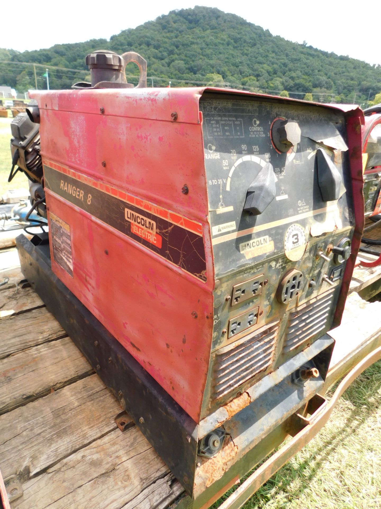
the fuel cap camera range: 39.9 in.
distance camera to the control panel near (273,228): 28.6 in.
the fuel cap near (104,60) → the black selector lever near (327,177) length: 24.1 in.
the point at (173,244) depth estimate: 26.6 in.
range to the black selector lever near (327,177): 31.3 in.
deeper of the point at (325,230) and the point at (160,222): The point at (325,230).
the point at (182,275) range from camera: 26.3 in.
